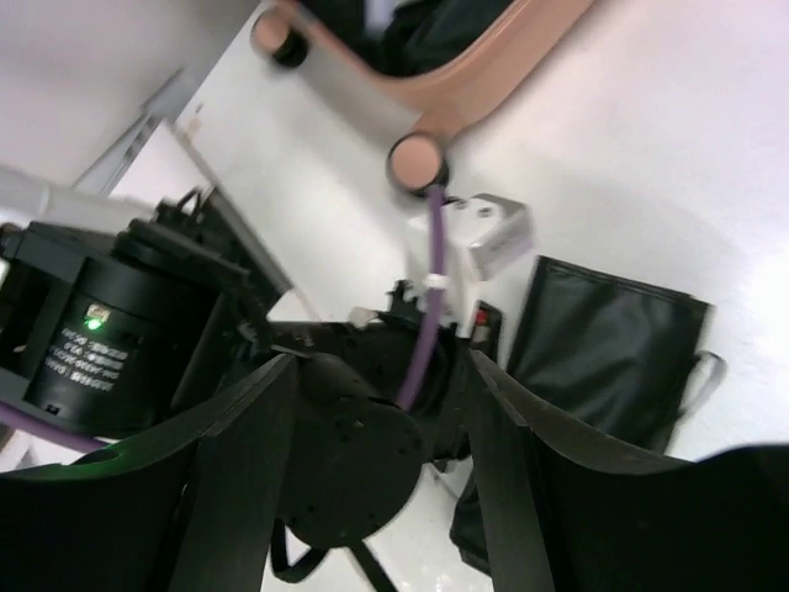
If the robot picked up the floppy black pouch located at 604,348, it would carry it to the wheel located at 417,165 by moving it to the left in the frame.
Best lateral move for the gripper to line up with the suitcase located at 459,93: right.
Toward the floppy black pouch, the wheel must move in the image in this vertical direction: down.
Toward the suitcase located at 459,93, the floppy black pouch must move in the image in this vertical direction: up.
